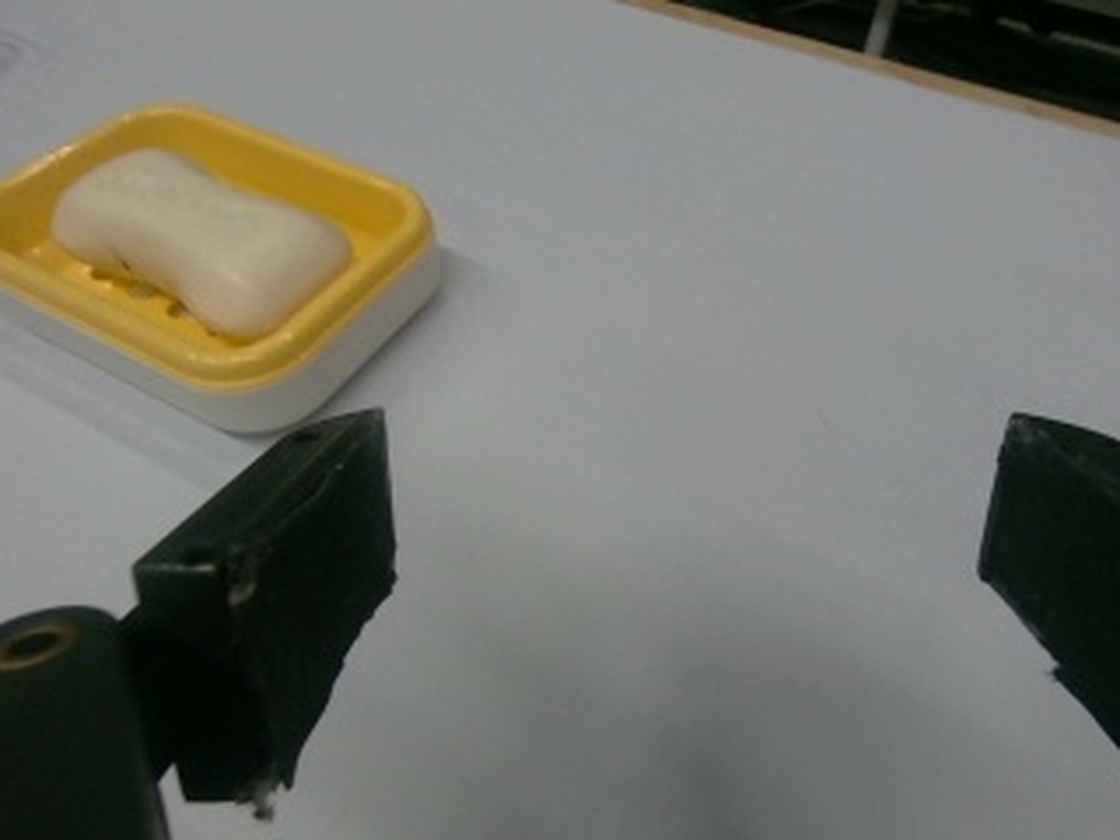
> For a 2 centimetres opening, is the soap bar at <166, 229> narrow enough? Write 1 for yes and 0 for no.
0
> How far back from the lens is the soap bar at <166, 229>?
0.222 metres.
